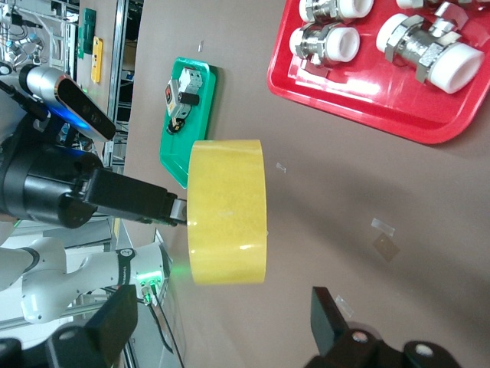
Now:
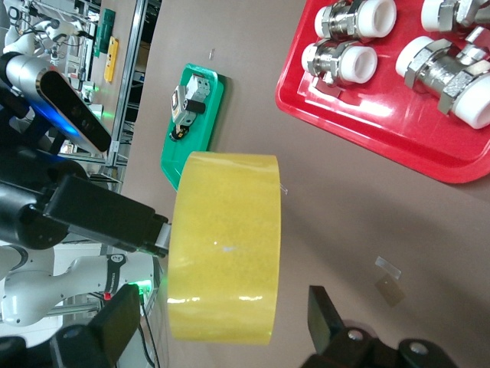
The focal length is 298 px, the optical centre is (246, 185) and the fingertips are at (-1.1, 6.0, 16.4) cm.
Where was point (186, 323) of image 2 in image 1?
[203, 270]
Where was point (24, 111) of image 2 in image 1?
[45, 114]
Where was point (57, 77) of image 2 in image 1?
[70, 82]
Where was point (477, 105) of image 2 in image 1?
[449, 72]
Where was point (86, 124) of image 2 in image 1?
[94, 118]
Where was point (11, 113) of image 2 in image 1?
[34, 116]
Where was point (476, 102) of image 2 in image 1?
[448, 69]
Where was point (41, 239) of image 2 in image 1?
[75, 220]
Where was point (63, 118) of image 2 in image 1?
[76, 116]
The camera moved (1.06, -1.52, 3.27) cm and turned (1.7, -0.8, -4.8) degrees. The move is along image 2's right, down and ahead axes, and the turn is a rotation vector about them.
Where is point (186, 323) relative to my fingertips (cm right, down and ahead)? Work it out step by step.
In image 1: (203, 270)
Lens distortion: small
Without the rotation = (203, 270) rotated by (-1.7, 0.8, 4.8) degrees = (200, 276)
Shift in y = 276 − 323 = -47 px
Pixels from centre = 276 − 185 = 91 px
Depth = (focal length × move down − pixels from centre × move ahead) ÷ shift = (298 × (-1.52) − 91 × 3.27) ÷ (-47) = (-452.96 − 297.57) ÷ (-47) = -750.53 ÷ (-47) = 16.0 cm
Right of the camera = (x − centre x) × depth ÷ focal length = (186 − 246) × 16.0 ÷ 298 = -3.2 cm
Down from the camera = (y − centre y) × depth ÷ focal length = (323 − 185) × 16.0 ÷ 298 = 7.4 cm
Offset = (right, down, depth) − fingertips = (-3.2, 7.4, 16.0) − (-1.1, 6.0, 16.4) = (-2.1, 1.4, -0.4) cm
Would the fingertips close on that exact spot? maybe
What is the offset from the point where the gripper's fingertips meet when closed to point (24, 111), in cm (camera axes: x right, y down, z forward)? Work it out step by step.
In image 1: (45, 114)
Lens distortion: small
Without the rotation = (45, 114) rotated by (-1.7, 0.8, 4.8) degrees = (59, 108)
Shift in x = 59 − 24 = 35 px
Pixels from centre = 59 − 246 = -187 px
Depth = (focal length × move right − pixels from centre × move ahead) ÷ shift = (298 × 1.06 − (-187) × 3.27) ÷ 35 = (315.88 − (-611.49)) ÷ 35 = 927.37 ÷ 35 = 26.5 cm
Right of the camera ≈ -20.1 cm
Down from the camera ≈ -6.6 cm
Offset = (right, down, depth) − fingertips = (-20.1, -6.6, 26.5) − (-1.1, 6.0, 16.4) = (-19.0, -12.6, 10.1) cm
Would the fingertips close on that exact spot? no
